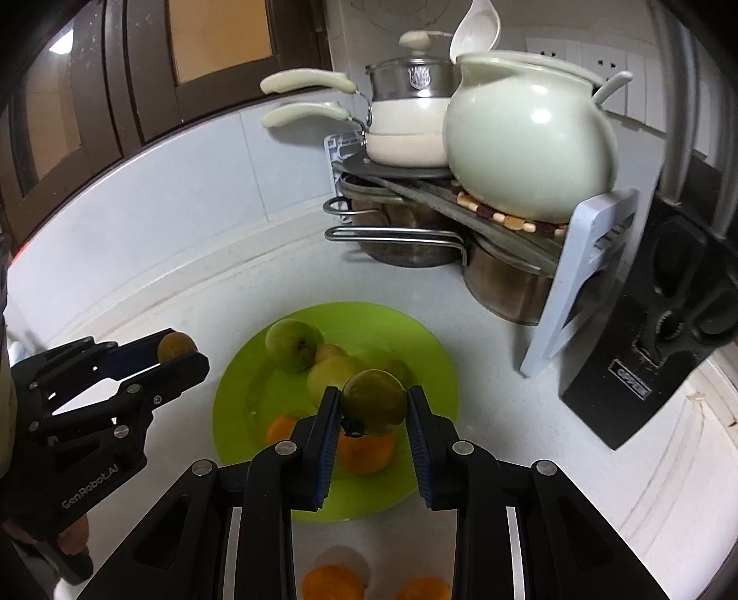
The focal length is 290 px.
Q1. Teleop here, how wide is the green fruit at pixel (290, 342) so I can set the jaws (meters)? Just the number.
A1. 0.048

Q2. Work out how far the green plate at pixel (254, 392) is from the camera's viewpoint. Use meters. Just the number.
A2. 0.248

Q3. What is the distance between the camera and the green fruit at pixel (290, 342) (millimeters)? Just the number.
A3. 242

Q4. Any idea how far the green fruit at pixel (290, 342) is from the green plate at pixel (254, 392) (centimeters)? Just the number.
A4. 6.4

